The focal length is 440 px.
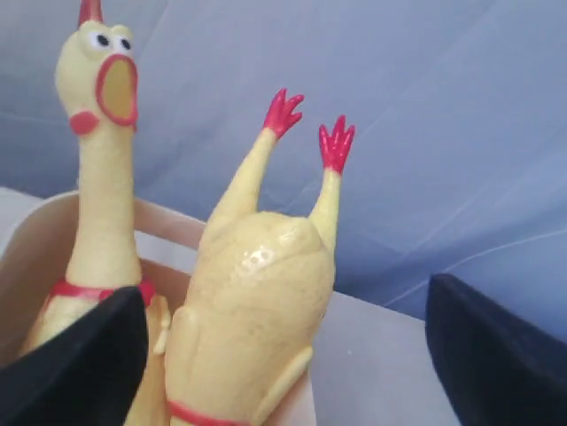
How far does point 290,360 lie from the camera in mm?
241

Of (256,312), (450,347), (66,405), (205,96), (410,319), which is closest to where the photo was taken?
(66,405)

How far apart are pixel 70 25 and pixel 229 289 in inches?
11.62

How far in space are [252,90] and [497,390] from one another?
0.39 metres

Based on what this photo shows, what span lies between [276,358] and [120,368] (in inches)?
5.81

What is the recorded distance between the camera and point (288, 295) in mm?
232

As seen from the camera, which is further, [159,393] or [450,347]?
[159,393]

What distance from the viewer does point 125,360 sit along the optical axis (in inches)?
4.15

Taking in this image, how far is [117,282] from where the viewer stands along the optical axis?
230 mm

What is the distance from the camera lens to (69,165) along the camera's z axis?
49.9 cm

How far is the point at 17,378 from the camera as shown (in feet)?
0.25

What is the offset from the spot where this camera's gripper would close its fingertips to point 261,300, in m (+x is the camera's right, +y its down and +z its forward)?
(-0.012, 0.021, 0.109)

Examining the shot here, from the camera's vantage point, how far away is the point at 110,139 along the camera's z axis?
0.23m

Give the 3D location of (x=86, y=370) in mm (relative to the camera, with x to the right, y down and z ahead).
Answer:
(-39, 35, 87)

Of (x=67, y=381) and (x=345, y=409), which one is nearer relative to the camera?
(x=67, y=381)

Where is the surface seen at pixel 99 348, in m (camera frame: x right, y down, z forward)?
(-0.039, 0.032, 0.093)

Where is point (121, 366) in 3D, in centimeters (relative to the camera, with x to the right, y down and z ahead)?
(-3.8, 4.0, 10.3)

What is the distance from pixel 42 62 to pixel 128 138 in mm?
234

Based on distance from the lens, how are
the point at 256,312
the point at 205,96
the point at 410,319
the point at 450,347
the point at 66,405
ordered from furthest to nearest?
the point at 410,319 > the point at 205,96 > the point at 256,312 > the point at 450,347 > the point at 66,405

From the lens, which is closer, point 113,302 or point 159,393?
point 113,302

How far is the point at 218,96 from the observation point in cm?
44.7

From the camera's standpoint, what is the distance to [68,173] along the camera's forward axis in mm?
508

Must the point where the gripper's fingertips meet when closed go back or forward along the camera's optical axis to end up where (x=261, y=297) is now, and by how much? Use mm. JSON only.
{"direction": "forward", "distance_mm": 109}

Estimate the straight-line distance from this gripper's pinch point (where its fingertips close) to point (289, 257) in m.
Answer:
0.12

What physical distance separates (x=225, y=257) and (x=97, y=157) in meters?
0.09

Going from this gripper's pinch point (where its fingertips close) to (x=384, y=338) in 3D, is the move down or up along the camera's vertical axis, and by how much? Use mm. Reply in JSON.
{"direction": "down", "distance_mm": 158}

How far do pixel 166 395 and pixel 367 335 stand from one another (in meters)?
0.38
